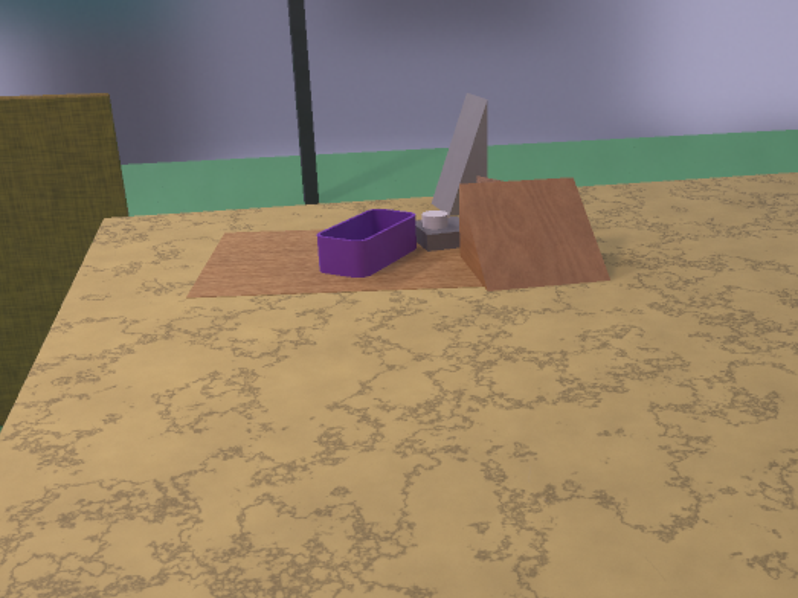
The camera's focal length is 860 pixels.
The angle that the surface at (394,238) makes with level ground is 90 degrees.
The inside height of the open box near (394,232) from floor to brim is 39 millimeters.
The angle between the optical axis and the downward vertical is 70 degrees.
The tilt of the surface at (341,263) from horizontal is 90 degrees.
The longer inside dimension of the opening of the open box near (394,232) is 128 millimeters.
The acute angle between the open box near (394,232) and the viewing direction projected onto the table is 29 degrees.
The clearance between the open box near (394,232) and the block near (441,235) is 7 millimeters.
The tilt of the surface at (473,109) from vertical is 20 degrees.
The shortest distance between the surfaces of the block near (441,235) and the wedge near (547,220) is 31 millimeters.
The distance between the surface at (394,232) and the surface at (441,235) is 71 millimeters.
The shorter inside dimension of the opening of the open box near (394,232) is 58 millimeters.
